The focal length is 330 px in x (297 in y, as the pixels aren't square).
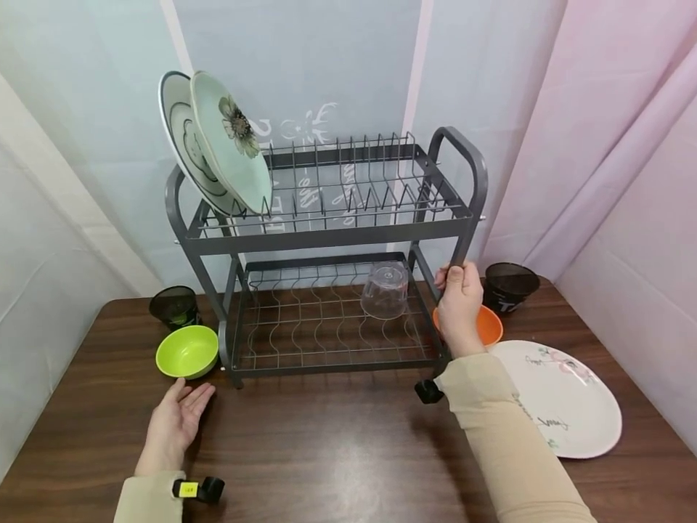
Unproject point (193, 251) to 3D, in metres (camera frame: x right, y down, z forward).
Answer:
(-0.192, -0.014, 0.392)

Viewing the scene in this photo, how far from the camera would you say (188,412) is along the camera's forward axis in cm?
48.3

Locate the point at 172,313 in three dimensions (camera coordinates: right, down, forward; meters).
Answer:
(-0.360, 0.117, 0.641)

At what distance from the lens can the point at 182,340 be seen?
58.8 cm

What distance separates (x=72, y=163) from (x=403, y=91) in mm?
533

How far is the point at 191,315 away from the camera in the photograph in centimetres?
61.1

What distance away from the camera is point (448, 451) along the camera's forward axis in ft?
1.705

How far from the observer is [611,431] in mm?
527

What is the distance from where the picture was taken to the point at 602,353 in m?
0.651

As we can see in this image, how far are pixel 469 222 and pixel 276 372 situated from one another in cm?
41.7

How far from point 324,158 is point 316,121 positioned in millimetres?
69

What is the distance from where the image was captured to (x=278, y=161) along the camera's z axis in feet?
1.798

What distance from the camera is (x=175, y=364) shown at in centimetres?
56.0

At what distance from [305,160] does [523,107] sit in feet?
1.106

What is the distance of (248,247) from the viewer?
1.328ft

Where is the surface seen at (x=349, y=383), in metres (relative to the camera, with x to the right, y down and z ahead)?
(0.000, 0.236, 0.589)

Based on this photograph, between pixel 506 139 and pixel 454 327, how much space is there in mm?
349

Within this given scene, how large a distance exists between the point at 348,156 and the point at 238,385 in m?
0.476
